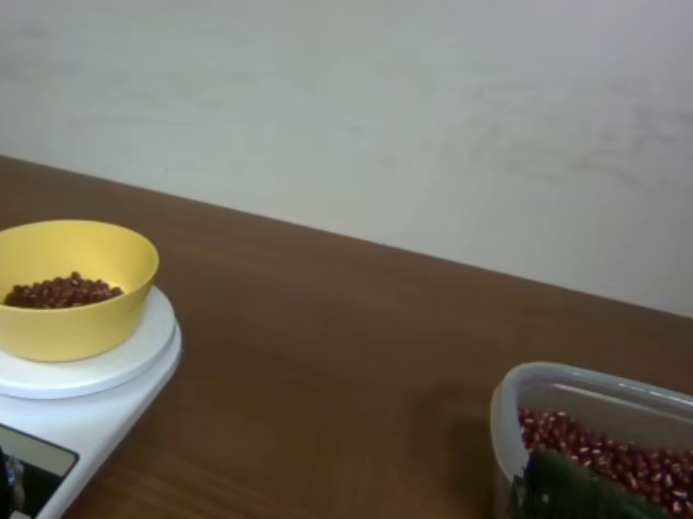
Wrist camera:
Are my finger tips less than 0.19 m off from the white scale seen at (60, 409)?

no

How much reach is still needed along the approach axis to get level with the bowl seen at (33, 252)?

Around 0.278 m forward.

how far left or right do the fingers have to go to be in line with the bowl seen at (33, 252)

Approximately 0.169 m to the left.

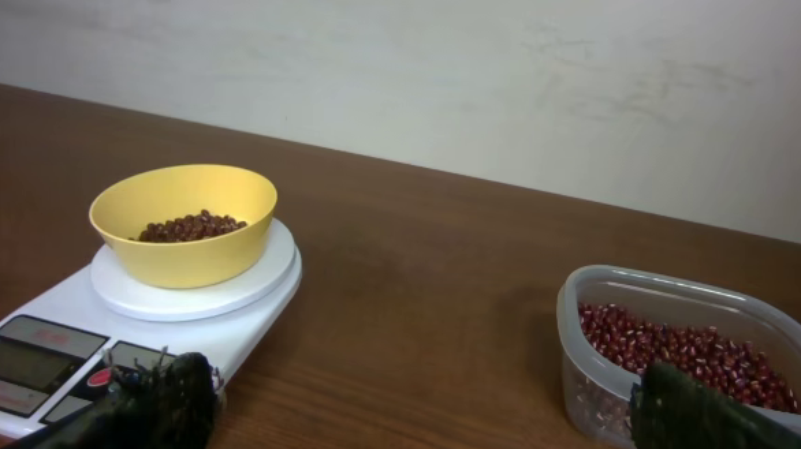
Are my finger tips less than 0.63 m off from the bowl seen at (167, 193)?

yes

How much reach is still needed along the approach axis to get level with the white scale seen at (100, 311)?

Around 0.169 m forward.

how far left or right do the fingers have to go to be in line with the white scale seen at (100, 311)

Approximately 0.222 m to the left.

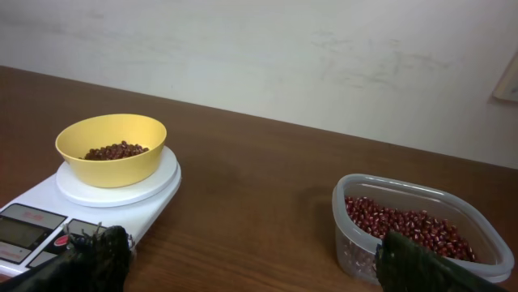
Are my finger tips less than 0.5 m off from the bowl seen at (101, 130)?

yes

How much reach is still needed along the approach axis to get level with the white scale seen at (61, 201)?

Around 0.169 m forward.

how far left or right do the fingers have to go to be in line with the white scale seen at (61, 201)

Approximately 0.222 m to the left.

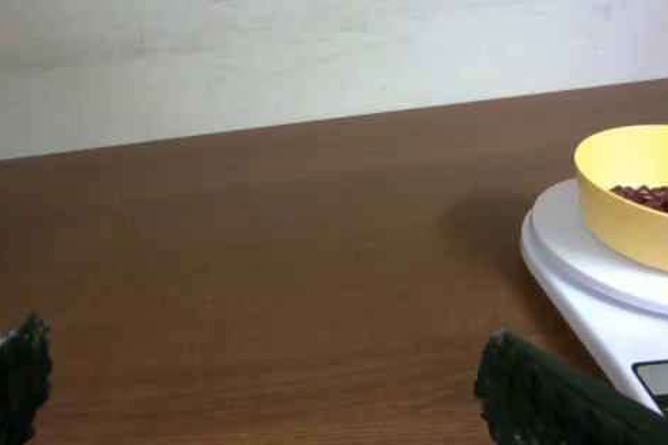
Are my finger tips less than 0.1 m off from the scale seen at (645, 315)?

no

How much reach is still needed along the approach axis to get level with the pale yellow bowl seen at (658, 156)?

Around 0.231 m forward.

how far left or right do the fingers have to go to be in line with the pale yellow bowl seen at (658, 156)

Approximately 0.272 m to the right.

